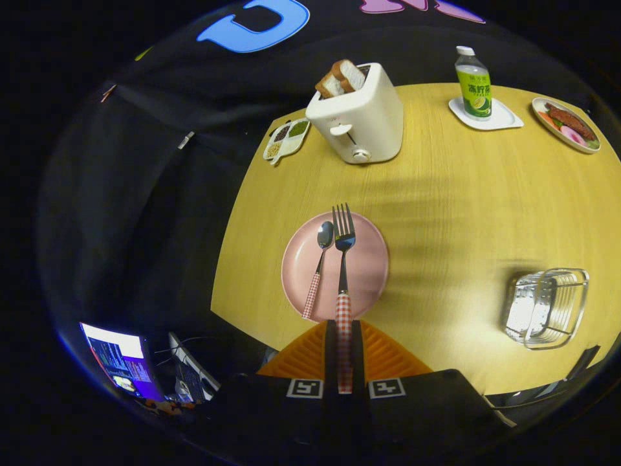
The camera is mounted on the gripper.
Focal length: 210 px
* **farther from viewpoint the point at [227, 266] vs the point at [488, 372]:** point at [227, 266]
* **measured depth of the point at [499, 202] (cm):** 22.4
* **estimated 3D distance, the point at [247, 184] to the point at [488, 372] (cm):** 82.1
